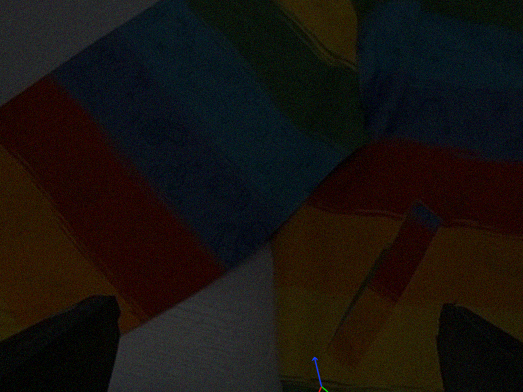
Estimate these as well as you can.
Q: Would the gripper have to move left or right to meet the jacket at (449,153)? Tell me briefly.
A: Hmm, right.
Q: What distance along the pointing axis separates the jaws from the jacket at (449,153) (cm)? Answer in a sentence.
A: I'd say 24.2cm.
